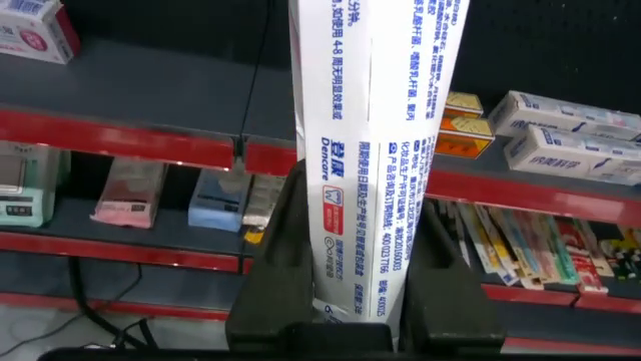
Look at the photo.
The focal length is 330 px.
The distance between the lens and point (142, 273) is 1.049 m.
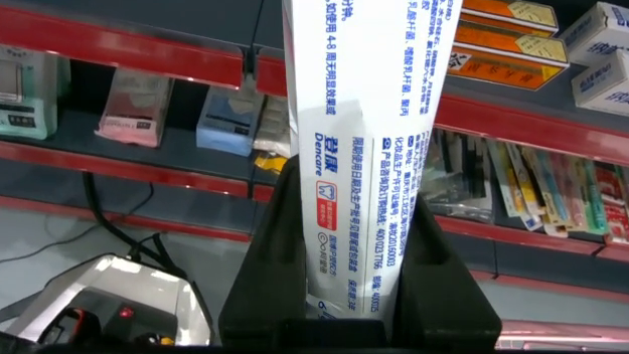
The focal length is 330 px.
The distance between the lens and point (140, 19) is 0.321 m.
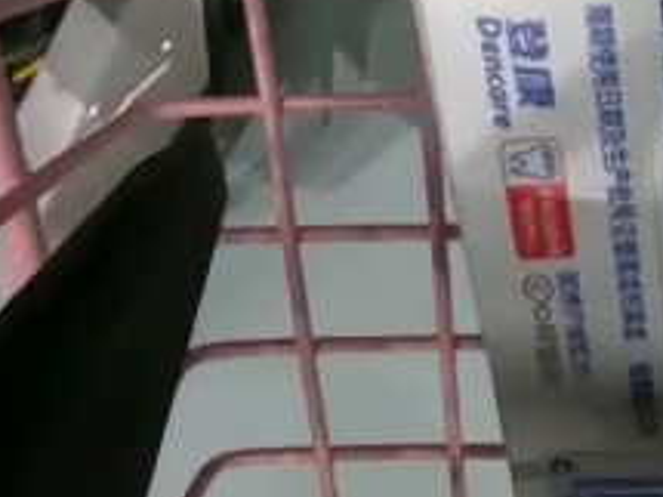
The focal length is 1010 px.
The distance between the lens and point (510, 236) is 0.090 m.
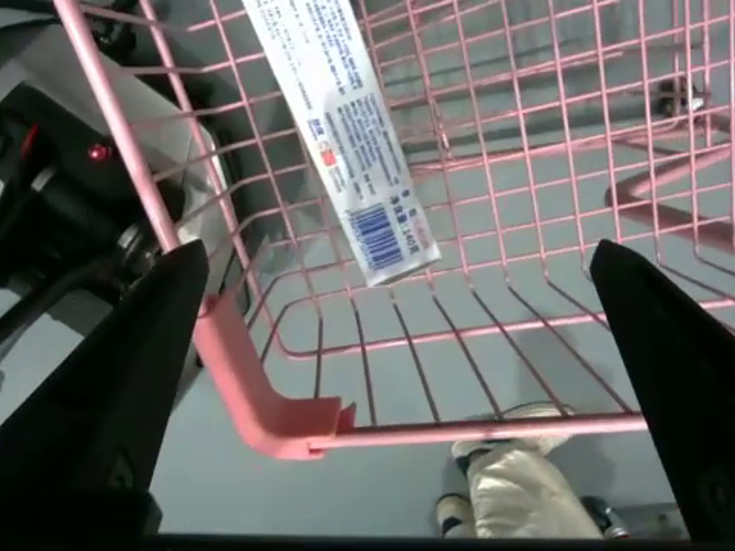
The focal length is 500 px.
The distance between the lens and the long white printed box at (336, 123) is 0.231 m.
